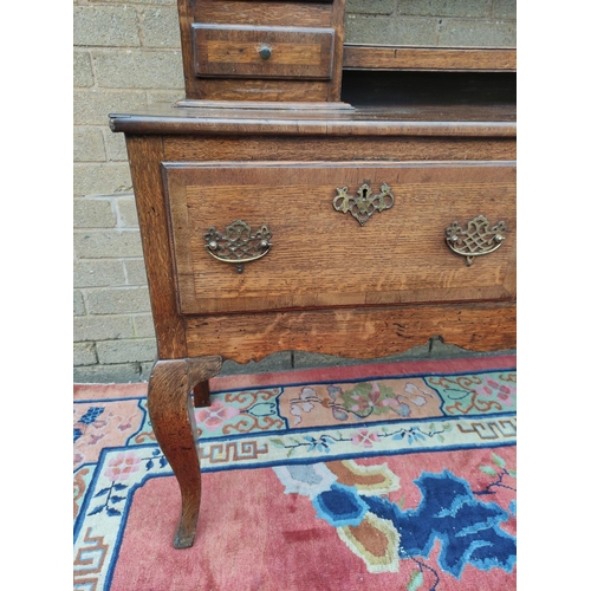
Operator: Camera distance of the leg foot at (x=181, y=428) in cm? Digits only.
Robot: 108.9
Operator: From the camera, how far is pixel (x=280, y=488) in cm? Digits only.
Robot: 134.3
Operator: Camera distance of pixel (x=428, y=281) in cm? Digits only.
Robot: 104.4
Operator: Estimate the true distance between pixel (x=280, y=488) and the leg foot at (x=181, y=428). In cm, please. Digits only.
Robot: 37.6
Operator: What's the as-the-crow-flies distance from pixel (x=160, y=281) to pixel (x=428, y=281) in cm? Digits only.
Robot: 48.9
